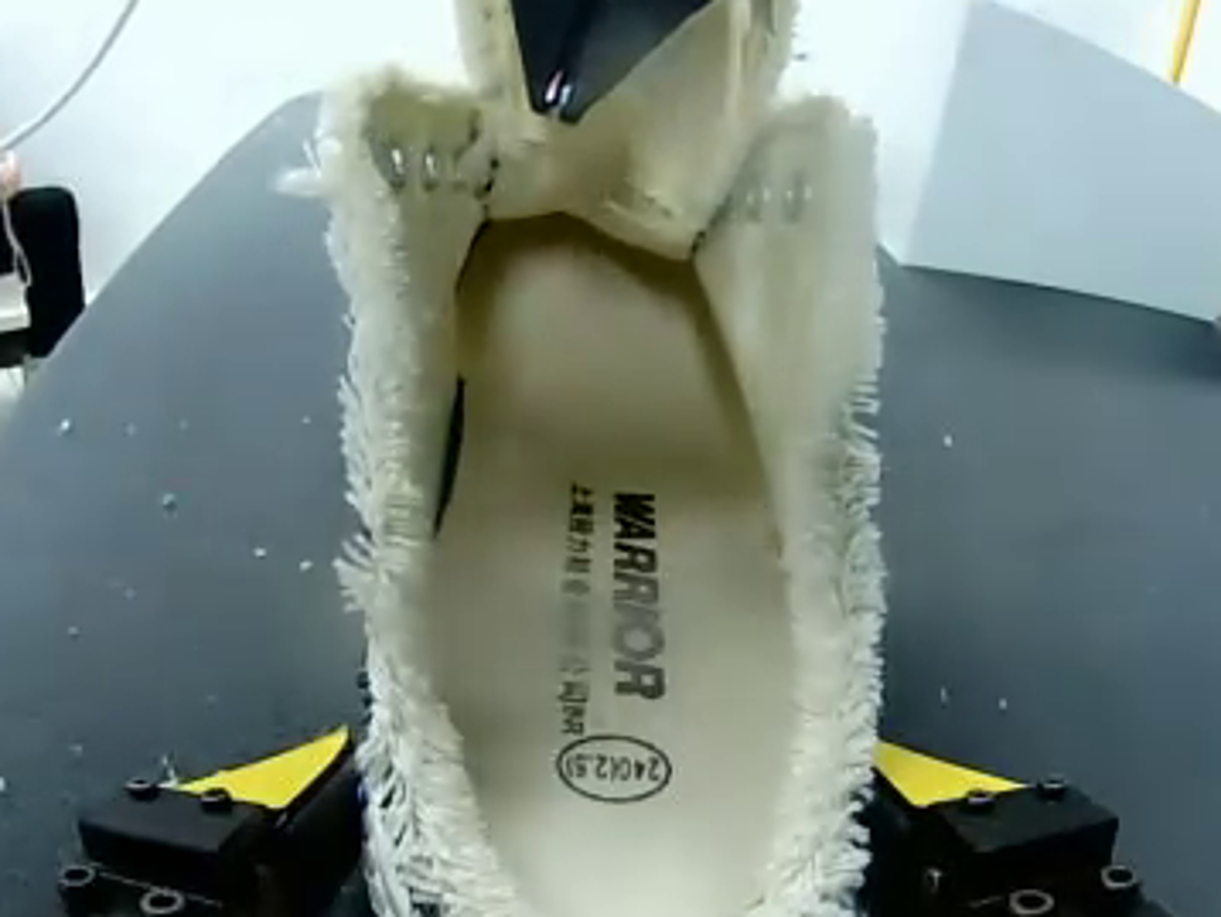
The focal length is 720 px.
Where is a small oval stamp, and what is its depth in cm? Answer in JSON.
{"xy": [612, 765], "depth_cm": 10.1}
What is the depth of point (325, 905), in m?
0.087
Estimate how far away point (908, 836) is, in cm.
7.7
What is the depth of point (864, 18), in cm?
30.9
